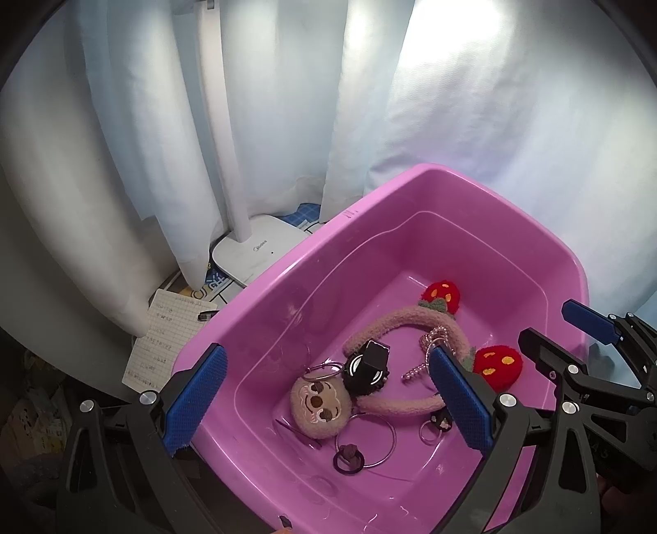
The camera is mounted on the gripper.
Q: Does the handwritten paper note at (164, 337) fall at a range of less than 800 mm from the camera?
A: Yes.
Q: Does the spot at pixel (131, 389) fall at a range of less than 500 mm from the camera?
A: Yes.
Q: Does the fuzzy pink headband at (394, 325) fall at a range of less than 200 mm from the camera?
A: No.
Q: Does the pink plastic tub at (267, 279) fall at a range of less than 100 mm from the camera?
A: No.
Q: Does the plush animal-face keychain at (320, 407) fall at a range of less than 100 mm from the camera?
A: No.
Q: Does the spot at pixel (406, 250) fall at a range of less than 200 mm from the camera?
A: No.
